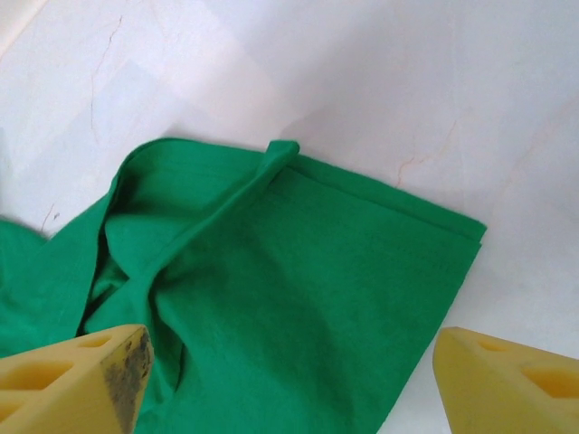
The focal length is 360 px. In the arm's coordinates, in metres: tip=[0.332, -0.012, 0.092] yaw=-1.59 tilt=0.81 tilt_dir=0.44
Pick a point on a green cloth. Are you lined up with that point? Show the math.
Green cloth: pixel (292, 282)
Spot straight below the gripper: (363, 326)
Offset right in the image ≈ -0.035 m
Offset up in the image ≈ 0.020 m
Image right, in the arm's axes = (cos(yaw), sin(yaw)) = (cos(-1.59), sin(-1.59)) = (-0.019, -1.000)
Image up, in the arm's axes = (-sin(yaw), cos(yaw)) = (1.000, -0.019)
Move = offset right × image right + offset up × image up = -0.035 × (-0.019, -1.000) + 0.020 × (1.000, -0.019) = (0.021, 0.035) m
New position = tip + move = (0.332, -0.012) + (0.021, 0.035) = (0.353, 0.023) m
Distance to move = √(0.021² + 0.035²) = 0.041 m
Lined up (within 0.02 m)? 0.041 ≥ 0.02, so no
